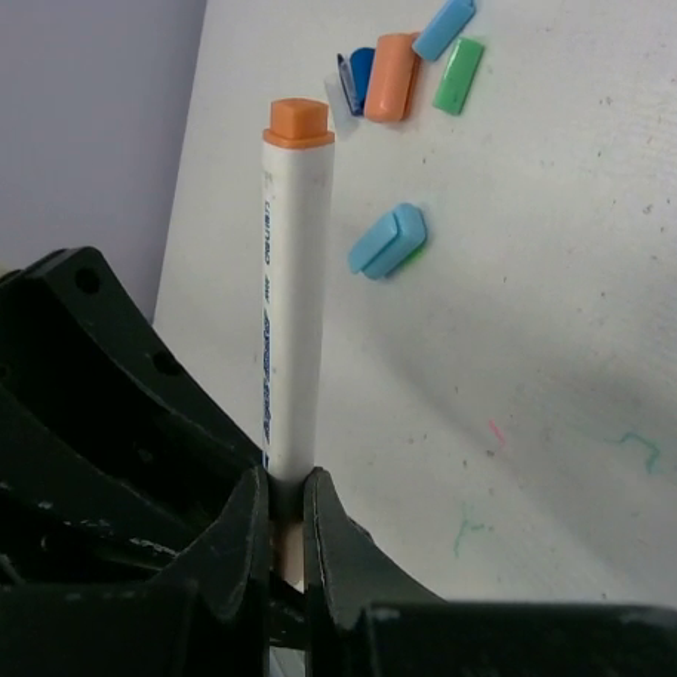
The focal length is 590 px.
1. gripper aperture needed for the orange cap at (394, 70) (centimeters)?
2.3 centimeters
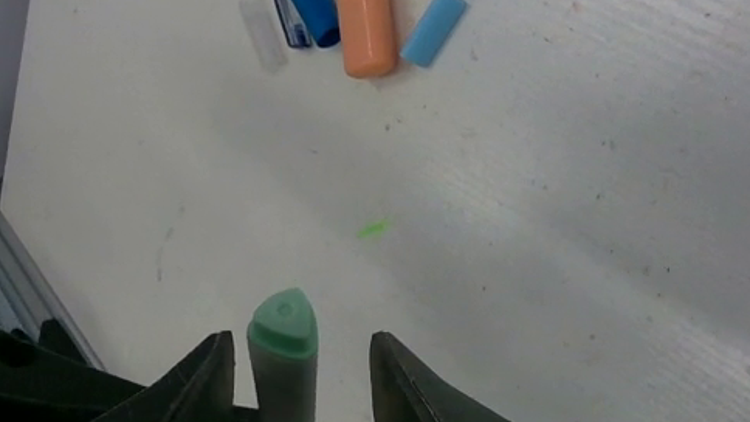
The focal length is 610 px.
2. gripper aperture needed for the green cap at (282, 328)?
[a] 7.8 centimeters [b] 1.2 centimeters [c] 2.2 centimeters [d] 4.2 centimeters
b
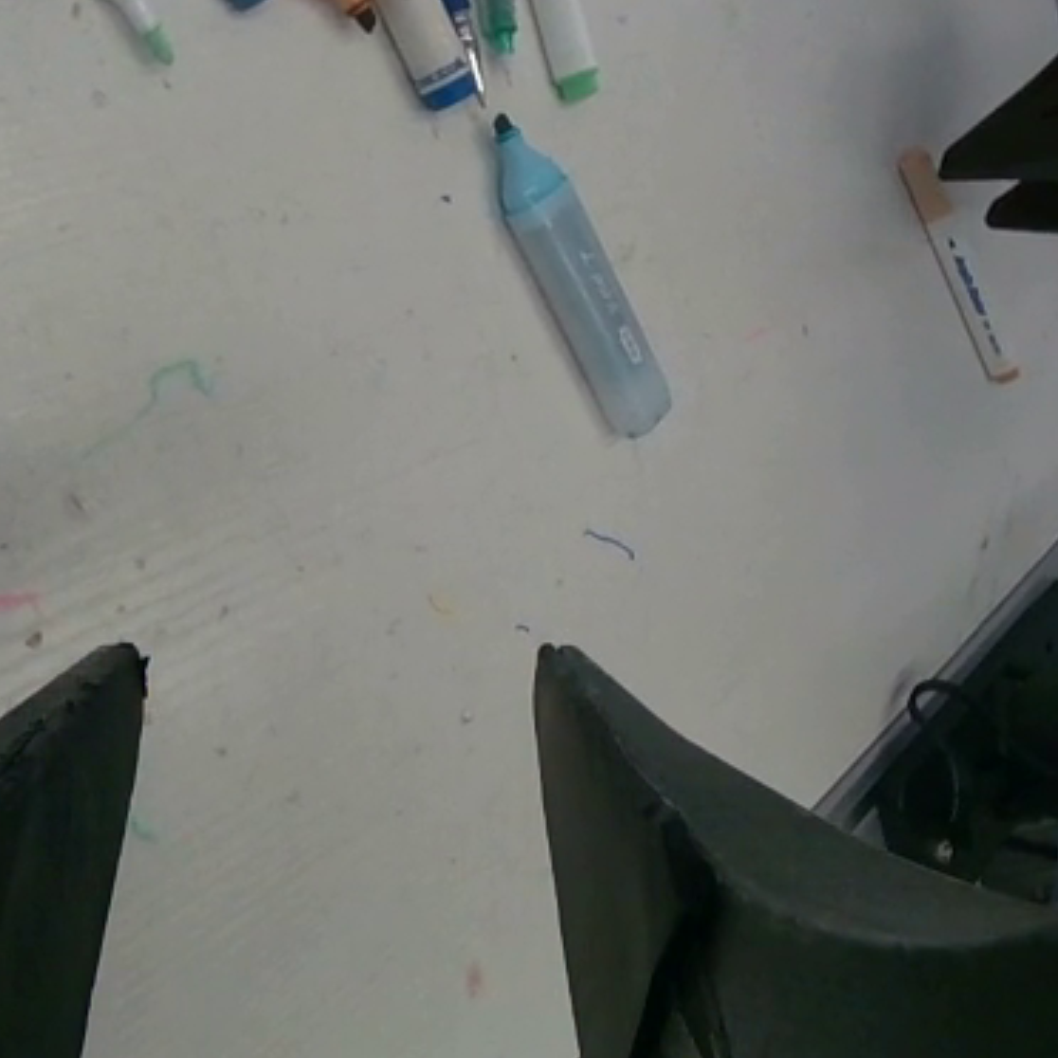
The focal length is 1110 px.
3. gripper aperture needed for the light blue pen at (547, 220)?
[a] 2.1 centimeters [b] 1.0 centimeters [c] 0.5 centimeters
a
